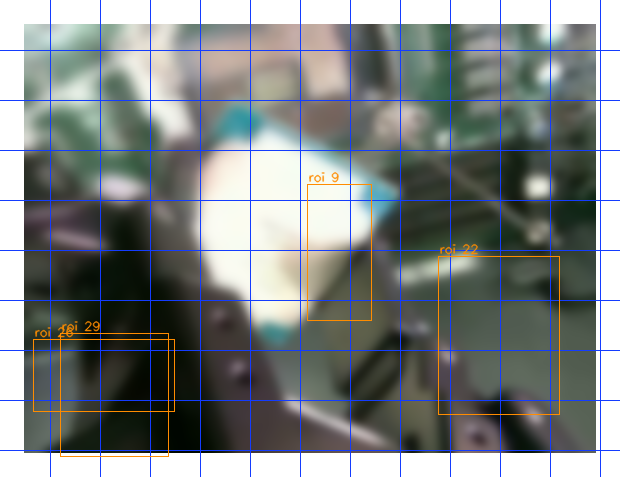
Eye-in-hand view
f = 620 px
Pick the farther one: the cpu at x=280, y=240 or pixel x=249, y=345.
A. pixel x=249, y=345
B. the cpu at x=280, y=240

B

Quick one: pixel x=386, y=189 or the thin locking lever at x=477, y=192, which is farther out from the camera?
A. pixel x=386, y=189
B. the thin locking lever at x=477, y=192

B

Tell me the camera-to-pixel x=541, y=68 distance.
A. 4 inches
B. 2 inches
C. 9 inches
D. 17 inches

C

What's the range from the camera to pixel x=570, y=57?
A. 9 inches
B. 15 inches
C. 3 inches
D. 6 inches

A

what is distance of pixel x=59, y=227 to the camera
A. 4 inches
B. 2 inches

A

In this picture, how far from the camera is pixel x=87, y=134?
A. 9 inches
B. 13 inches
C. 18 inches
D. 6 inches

A

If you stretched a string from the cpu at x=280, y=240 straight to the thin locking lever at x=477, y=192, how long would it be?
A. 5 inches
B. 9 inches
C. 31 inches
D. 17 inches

A

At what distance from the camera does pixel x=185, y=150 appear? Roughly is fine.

5 inches

